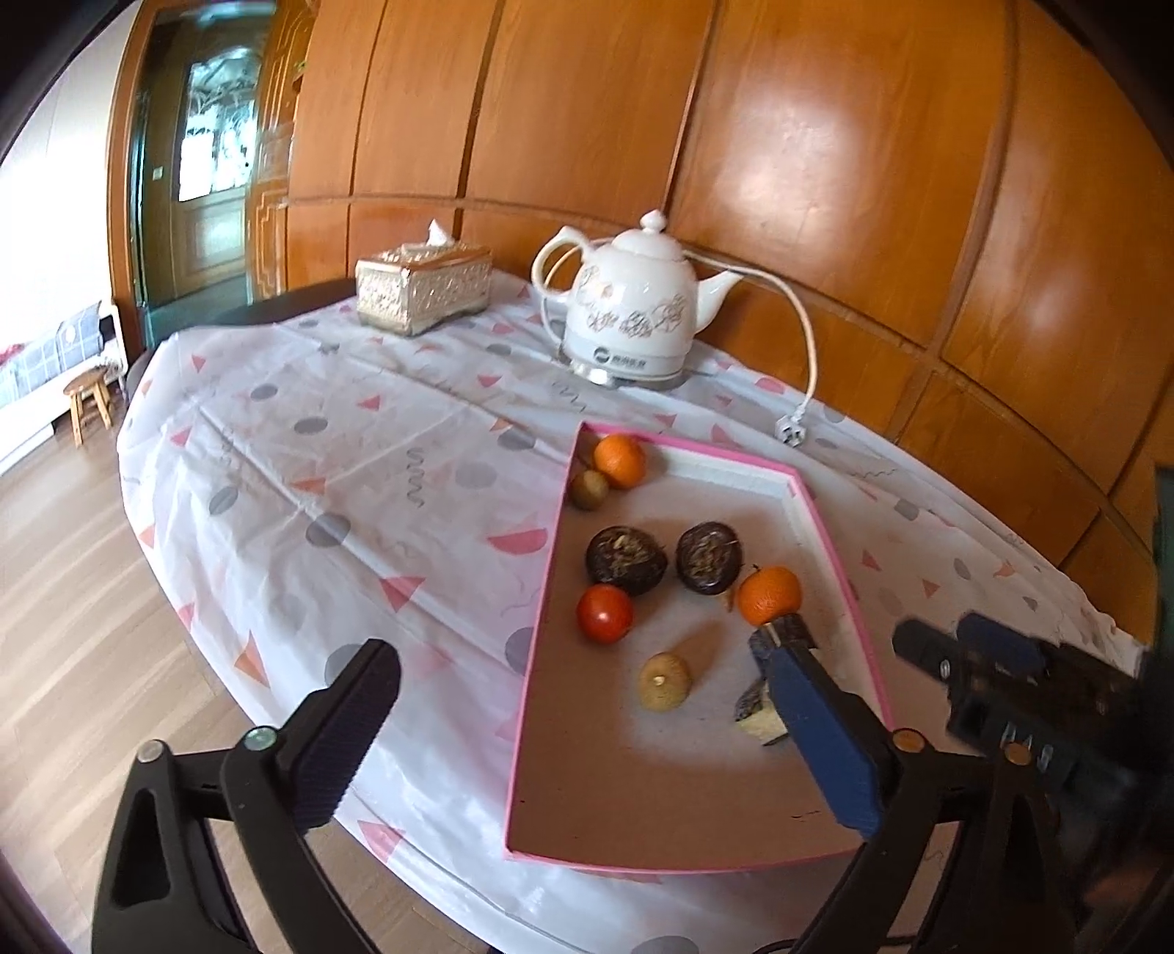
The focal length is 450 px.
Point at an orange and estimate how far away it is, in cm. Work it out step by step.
Location: (617, 455)
Edge pixels: (601, 439), (642, 479)
Size in pixels = sqrt((642 - 601)^2 + (479 - 439)^2) = 57 px
Physical size: about 4.0 cm
Depth = focal length * physical size / size in pixels = 450 * 4.0 / 57 = 31.6 cm
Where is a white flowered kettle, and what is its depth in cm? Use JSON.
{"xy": [637, 303], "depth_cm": 42.1}
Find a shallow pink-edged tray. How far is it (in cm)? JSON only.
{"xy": [613, 787], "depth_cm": 16.9}
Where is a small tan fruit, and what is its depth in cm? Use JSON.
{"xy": [662, 684], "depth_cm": 19.1}
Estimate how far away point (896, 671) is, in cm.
24.3
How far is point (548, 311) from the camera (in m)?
0.553
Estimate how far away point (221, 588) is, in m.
0.212
